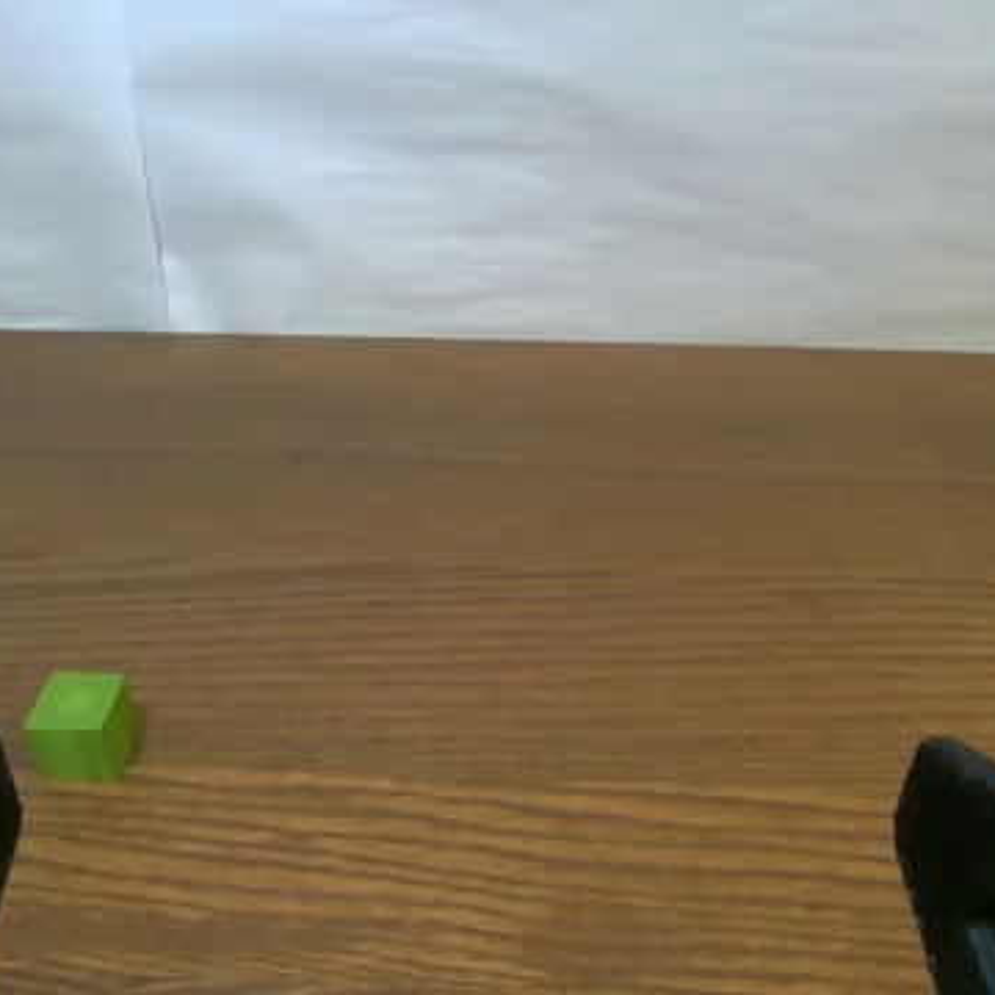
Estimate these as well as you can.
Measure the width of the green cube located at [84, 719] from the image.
Close to 3.6 cm.
